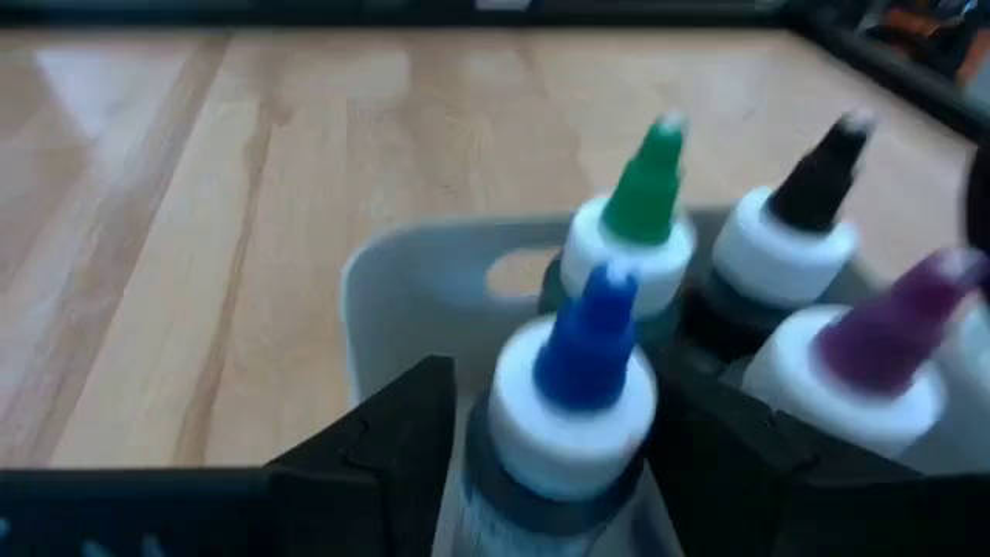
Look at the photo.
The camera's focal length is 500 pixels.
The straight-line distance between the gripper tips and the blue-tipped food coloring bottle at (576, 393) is 3.4cm.
